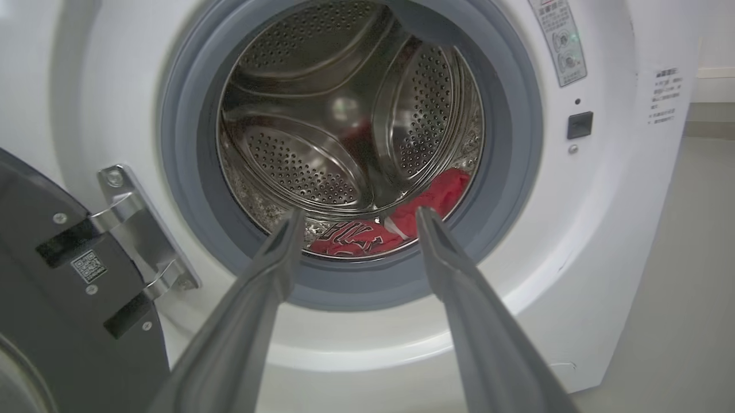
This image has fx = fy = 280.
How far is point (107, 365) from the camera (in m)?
0.212
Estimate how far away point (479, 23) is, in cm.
21.2
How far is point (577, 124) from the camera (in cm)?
25.7
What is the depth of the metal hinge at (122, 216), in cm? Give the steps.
Physical size ≈ 12.1 cm
Opposite edges: (97, 175), (169, 290)
Apparent size = sqrt((169 - 97)^2 + (290 - 175)^2) = 136 px
Distance from the camera = focal length * physical size / apparent size = 280 * 12.1 / 136 = 24.9 cm
